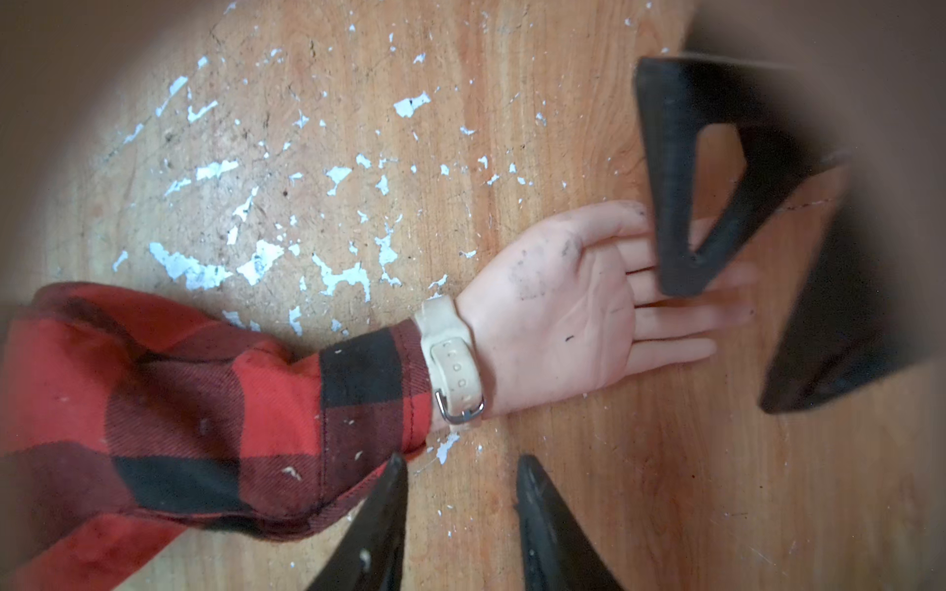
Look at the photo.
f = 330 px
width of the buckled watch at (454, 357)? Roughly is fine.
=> I'd say 2 cm.
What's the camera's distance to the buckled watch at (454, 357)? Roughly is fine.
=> Roughly 14 cm from the viewpoint.
